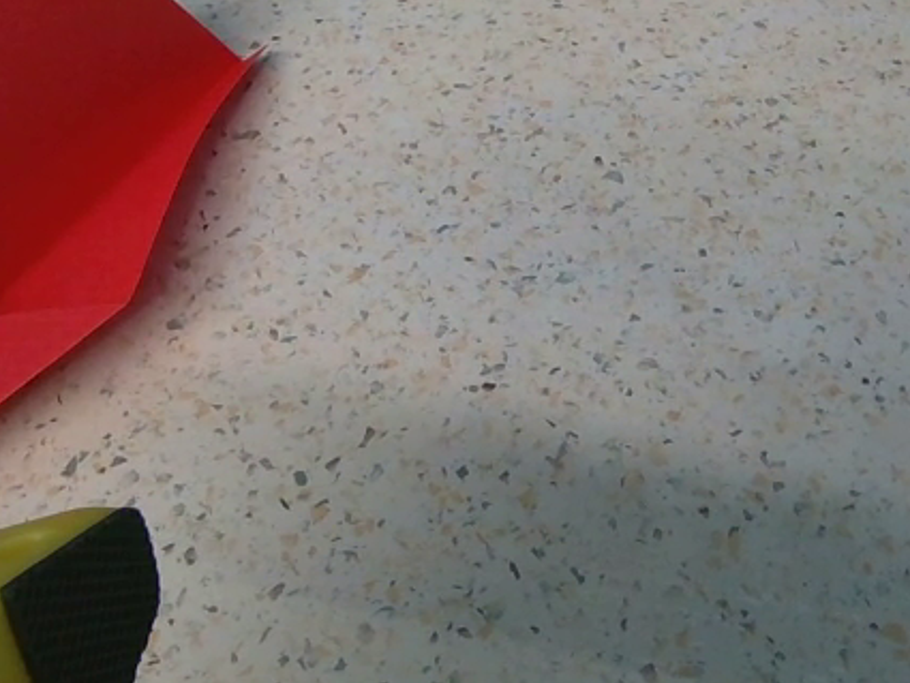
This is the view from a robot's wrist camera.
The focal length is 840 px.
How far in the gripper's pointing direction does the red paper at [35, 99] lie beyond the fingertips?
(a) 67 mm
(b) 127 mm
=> b
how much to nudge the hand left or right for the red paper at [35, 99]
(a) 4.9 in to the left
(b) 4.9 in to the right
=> a
